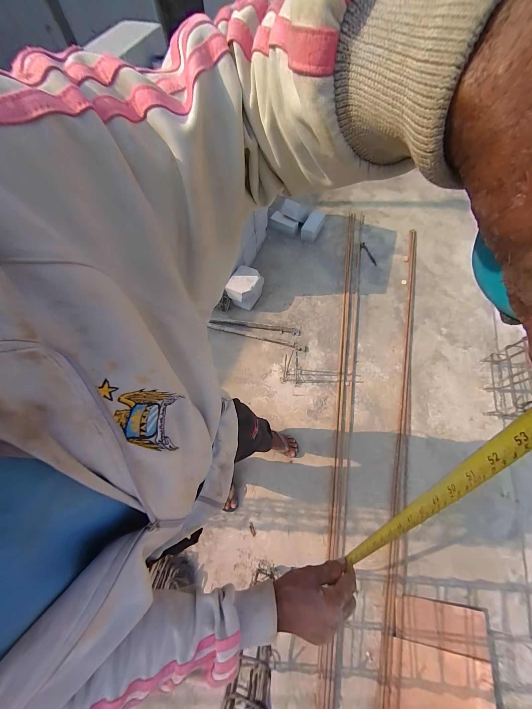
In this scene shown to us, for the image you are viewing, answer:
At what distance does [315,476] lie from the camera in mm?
1293

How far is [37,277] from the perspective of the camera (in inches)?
5.00

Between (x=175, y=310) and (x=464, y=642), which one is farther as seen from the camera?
(x=464, y=642)

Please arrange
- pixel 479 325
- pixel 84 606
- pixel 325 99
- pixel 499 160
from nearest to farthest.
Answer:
pixel 499 160 < pixel 325 99 < pixel 84 606 < pixel 479 325

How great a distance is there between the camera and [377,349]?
62.24 inches

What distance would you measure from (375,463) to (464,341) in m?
0.974

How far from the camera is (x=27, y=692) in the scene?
0.478 ft

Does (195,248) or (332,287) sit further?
(332,287)

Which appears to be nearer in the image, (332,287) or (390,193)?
(332,287)

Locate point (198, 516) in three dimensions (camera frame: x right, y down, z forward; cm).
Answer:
(-11.0, 26.4, 41.8)

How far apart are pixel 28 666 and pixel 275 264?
76.13 inches

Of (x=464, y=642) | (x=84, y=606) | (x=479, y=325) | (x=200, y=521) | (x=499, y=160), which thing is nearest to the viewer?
(x=499, y=160)

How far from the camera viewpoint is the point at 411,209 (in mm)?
2165

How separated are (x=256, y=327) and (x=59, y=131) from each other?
59.81 inches

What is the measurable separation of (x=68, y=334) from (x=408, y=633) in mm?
1624

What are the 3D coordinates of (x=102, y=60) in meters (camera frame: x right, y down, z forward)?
(-0.095, -0.172, 0.150)

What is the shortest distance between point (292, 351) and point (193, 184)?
1.412 meters

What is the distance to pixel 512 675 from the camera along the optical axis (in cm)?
101.0

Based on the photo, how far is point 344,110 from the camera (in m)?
0.106

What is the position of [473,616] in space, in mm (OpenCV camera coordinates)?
(853, 1076, 1059)

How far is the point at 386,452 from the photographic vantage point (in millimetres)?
1330

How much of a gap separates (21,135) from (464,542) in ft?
5.801

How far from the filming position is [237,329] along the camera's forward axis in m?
1.647
